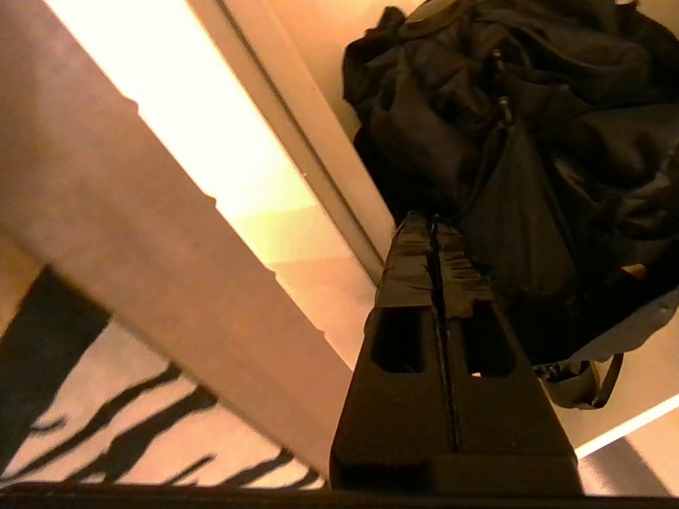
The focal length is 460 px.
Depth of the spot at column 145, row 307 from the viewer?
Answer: I'd estimate 0.596 meters.
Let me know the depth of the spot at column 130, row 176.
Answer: 0.511 meters or so.
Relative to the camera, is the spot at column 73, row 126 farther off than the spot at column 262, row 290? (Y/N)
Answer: N
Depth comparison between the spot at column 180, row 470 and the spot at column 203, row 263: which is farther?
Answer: The spot at column 180, row 470, by depth.
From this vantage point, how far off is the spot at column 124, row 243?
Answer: The spot at column 124, row 243 sits about 0.549 meters away.
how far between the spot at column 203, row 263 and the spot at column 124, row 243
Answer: My estimate is 0.088 meters.
